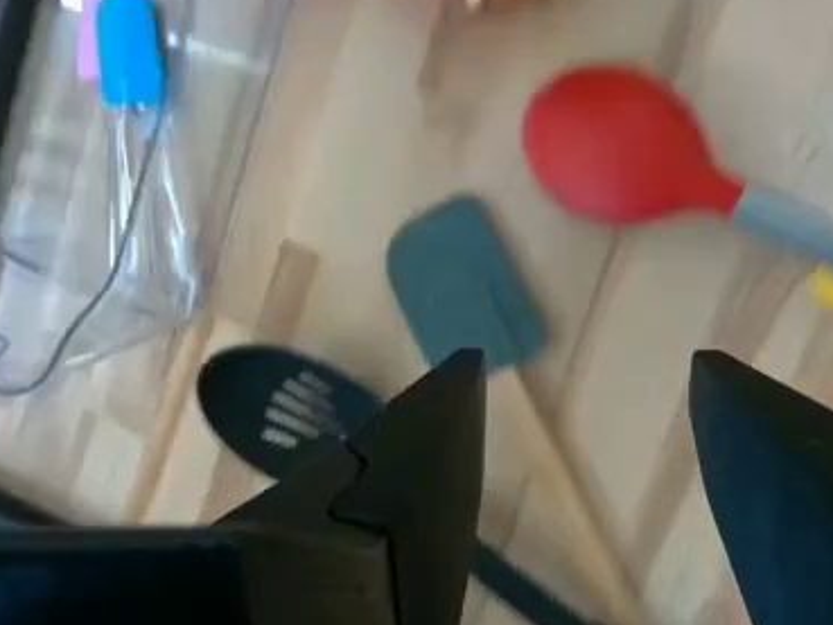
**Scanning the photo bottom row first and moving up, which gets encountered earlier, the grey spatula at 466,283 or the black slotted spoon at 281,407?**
the black slotted spoon

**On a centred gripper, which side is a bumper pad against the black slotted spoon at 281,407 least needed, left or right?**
right

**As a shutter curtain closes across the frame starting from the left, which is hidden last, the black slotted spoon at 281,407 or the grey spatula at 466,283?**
the grey spatula

